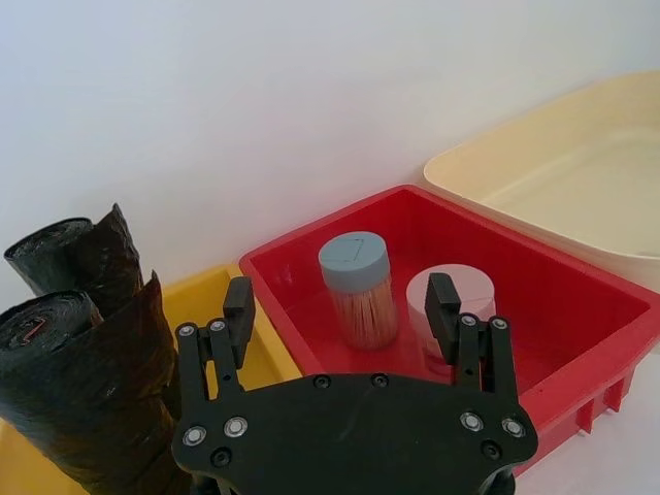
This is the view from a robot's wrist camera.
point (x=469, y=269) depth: 24.7 cm
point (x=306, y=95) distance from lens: 34.2 cm
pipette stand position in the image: No pipette stand in view
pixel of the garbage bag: (x=84, y=403)
